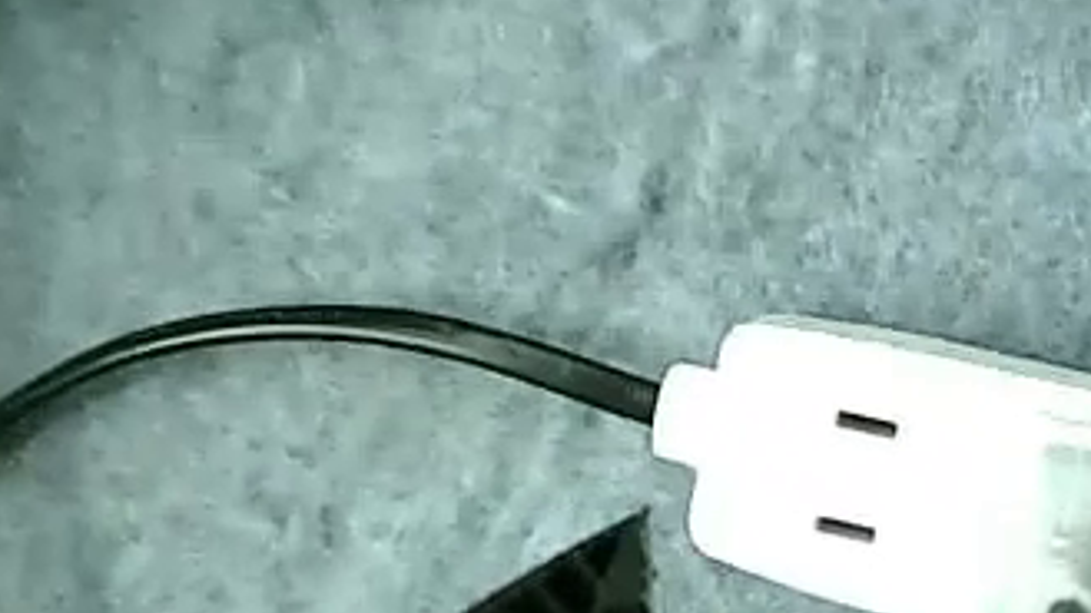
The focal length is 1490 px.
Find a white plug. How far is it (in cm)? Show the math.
Pixel: (920, 482)
Opposite edges: (849, 604), (944, 342)
Apparent size = √((944 - 849)² + (604 - 342)²) = 279 px
Physical size ≈ 3.1 cm
Depth = focal length · physical size / apparent size = 1490 · 3.1 / 279 = 16.6 cm
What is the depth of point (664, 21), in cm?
18.4
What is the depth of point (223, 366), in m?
0.204
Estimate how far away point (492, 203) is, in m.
0.192
